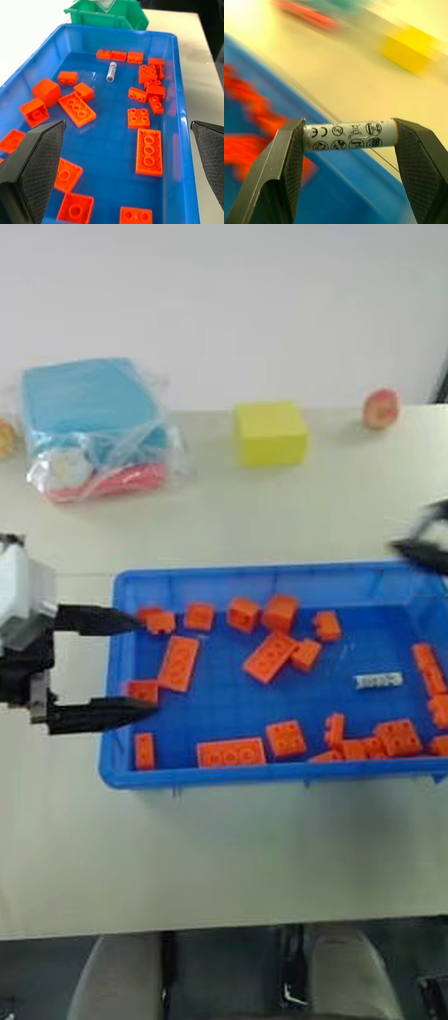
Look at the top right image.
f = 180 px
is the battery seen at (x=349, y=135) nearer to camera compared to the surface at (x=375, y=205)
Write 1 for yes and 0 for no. 1
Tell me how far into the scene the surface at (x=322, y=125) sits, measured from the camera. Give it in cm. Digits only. 9.2
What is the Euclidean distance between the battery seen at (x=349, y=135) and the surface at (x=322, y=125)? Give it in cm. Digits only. 1.4
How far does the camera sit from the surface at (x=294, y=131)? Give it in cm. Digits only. 7.9
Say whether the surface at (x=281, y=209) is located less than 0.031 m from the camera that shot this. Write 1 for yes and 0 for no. 0
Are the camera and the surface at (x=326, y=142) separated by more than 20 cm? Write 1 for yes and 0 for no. 0
